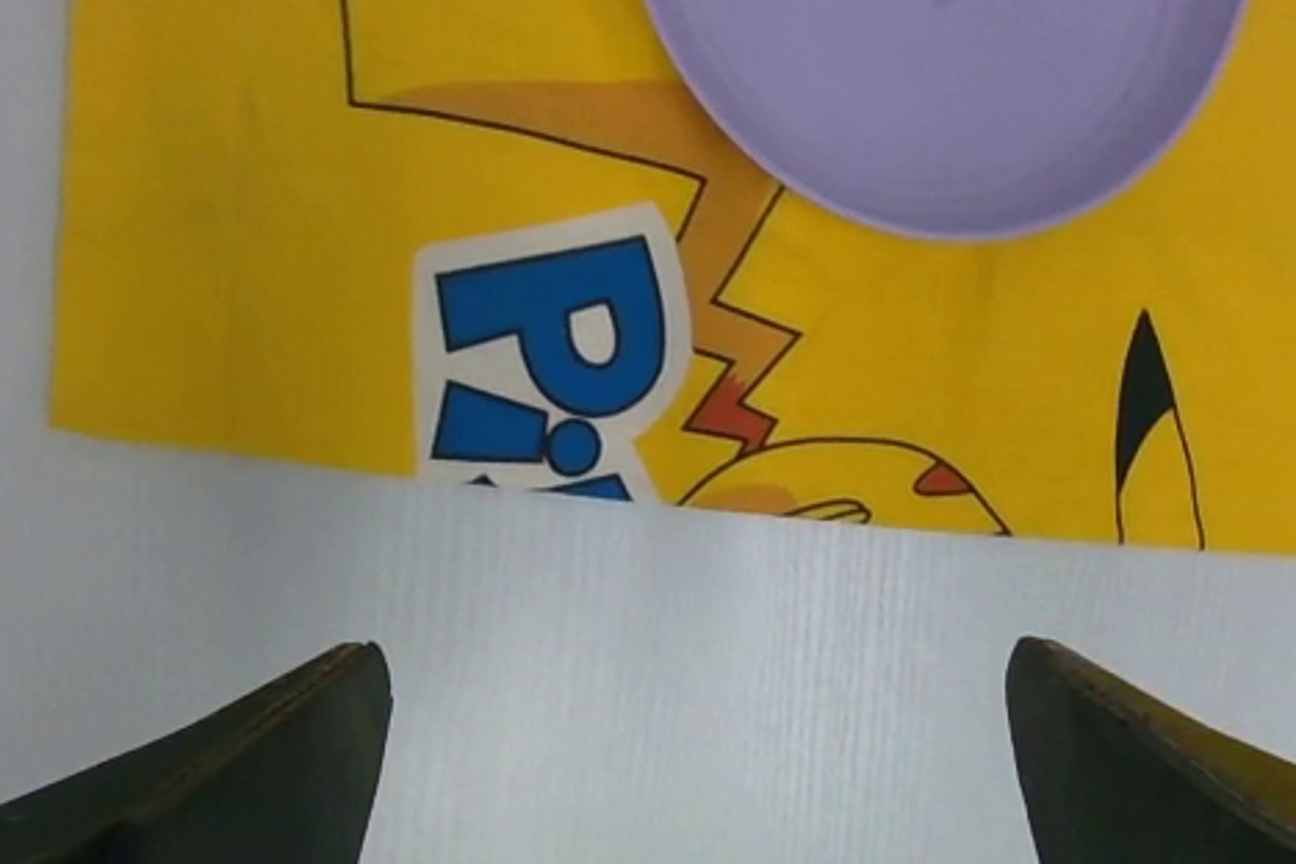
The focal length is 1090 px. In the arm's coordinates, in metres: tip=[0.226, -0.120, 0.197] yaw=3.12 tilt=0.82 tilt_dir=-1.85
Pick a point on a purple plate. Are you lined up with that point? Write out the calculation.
Purple plate: pixel (959, 51)
Going straight down, the gripper lands at: (543, 544)
Offset right in the image ~ 0.132 m
Offset up in the image ~ 0.151 m
Image right, in the arm's axes = (cos(yaw), sin(yaw)) = (cos(3.12), sin(3.12)) = (-1.000, 0.022)
Image up, in the arm's axes = (-sin(yaw), cos(yaw)) = (-0.022, -1.000)
Move = offset right * image right + offset up * image up = 0.132 * (-1.000, 0.022) + 0.151 * (-0.022, -1.000) = (-0.135, -0.148) m
Target = tip + move = (0.226, -0.120) + (-0.135, -0.148) = (0.091, -0.268) m
Distance to move = sqrt((-0.135)**2 + (-0.148)**2) = 0.200 m
Lined up (within 0.02 m)? 0.200 >= 0.02, so no
